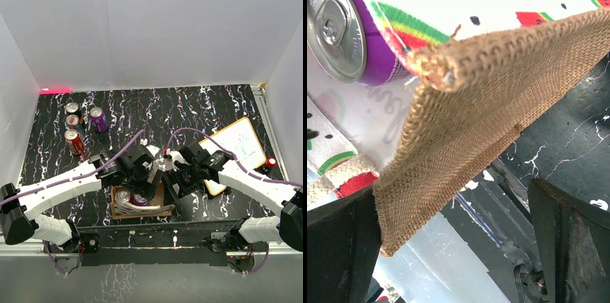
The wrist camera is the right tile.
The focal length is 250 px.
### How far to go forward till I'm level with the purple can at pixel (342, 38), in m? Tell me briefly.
0.044 m more.

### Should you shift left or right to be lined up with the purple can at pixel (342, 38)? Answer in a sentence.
I'm going with left.

